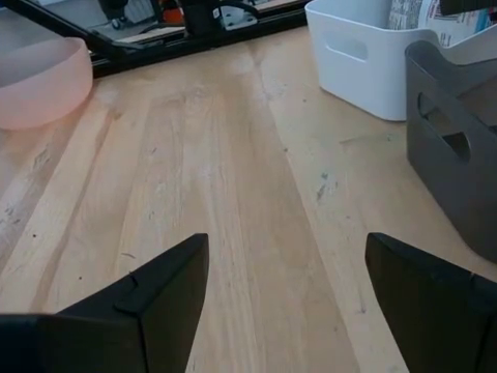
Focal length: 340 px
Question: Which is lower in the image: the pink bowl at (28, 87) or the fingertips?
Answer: the fingertips

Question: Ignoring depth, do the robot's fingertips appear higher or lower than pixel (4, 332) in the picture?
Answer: higher

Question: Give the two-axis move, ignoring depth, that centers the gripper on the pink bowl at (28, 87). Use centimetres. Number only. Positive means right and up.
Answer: (-27.9, 3.0)

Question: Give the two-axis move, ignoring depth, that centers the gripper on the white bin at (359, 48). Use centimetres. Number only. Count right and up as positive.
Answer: (7.7, 6.8)

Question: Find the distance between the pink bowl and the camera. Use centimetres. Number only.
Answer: 39.0

